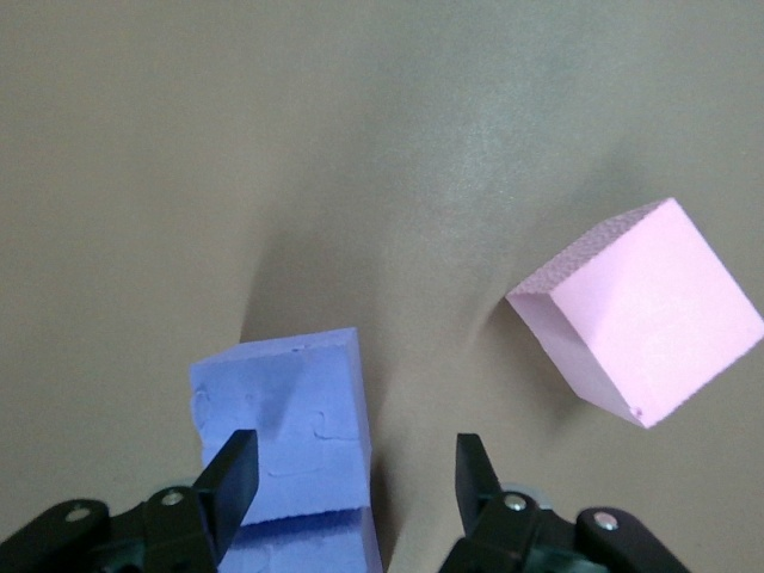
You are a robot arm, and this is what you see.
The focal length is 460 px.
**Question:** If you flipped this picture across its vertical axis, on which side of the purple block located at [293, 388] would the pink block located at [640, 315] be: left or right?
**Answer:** left

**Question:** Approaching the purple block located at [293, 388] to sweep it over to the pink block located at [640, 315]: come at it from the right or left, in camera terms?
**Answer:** left

